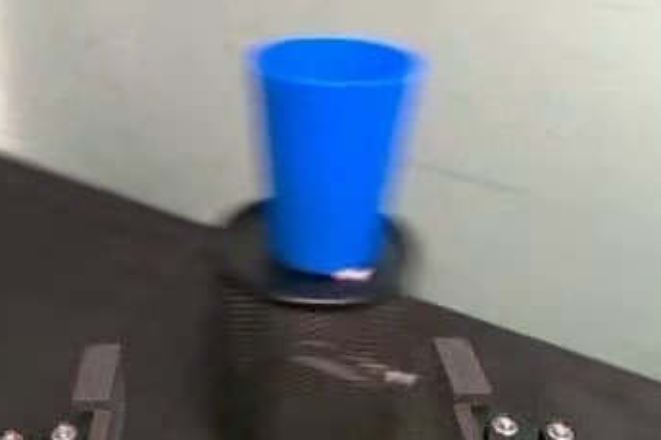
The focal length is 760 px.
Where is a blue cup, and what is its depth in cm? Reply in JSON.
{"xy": [335, 93], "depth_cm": 25.8}
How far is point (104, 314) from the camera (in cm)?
42.7
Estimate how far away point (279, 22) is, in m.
0.76
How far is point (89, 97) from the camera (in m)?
0.97
